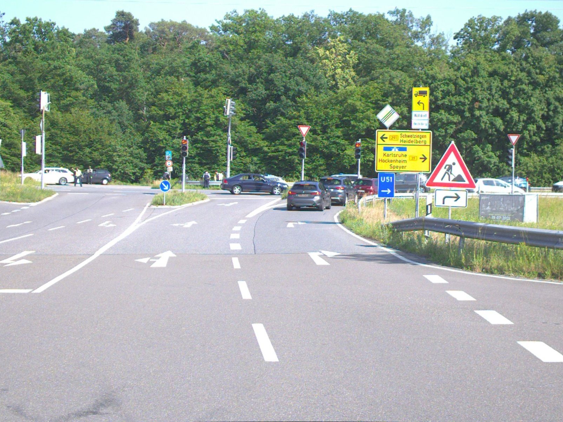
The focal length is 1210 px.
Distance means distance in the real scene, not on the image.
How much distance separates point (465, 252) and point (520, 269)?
2.41m

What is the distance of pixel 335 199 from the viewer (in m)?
59.1

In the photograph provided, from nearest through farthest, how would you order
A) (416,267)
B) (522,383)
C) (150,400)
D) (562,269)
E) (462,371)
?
1. (150,400)
2. (522,383)
3. (462,371)
4. (562,269)
5. (416,267)

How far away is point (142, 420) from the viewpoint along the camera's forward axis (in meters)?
7.85

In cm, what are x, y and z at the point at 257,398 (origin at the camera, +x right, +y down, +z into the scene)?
(-17, 133, 858)

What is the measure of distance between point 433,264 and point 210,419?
49.9 feet

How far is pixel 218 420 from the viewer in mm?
7802

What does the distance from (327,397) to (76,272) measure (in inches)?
498

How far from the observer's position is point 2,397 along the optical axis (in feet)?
28.2

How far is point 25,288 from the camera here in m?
17.5

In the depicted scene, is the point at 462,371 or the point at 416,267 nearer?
the point at 462,371

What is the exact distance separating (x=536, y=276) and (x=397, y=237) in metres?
10.1

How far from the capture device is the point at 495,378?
963 cm

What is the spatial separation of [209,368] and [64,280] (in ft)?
30.8

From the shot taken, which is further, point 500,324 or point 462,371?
point 500,324

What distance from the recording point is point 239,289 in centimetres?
1778

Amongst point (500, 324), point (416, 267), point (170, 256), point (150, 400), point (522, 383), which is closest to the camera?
point (150, 400)

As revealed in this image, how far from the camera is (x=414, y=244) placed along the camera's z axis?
27.3 meters

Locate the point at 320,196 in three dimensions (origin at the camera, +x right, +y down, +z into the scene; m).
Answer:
(1.87, -0.71, 58.55)

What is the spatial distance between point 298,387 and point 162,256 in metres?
16.1

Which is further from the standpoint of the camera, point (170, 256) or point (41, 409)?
point (170, 256)

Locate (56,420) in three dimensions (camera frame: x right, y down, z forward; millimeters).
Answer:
(-1459, 1350, 7844)

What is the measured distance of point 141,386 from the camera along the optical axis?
30.0 ft
